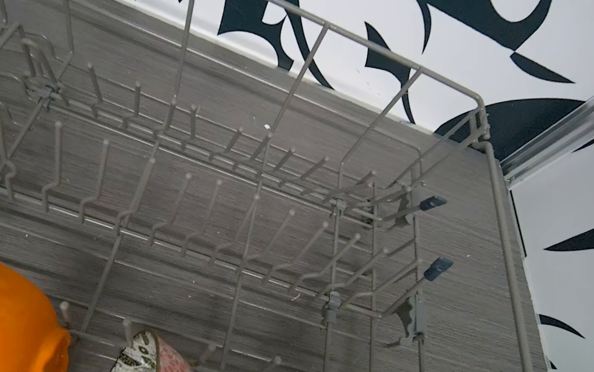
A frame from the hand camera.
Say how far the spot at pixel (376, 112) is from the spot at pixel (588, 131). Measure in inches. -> Looks like 11.8 inches.
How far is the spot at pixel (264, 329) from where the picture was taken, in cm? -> I'd estimate 31.4 centimeters.
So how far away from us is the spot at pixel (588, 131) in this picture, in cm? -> It's about 59.2 centimeters away.
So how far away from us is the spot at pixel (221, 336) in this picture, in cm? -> 29.3 centimeters.
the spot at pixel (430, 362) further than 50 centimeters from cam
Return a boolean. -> false
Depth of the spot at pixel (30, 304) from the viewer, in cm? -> Looks like 15.5 centimeters.
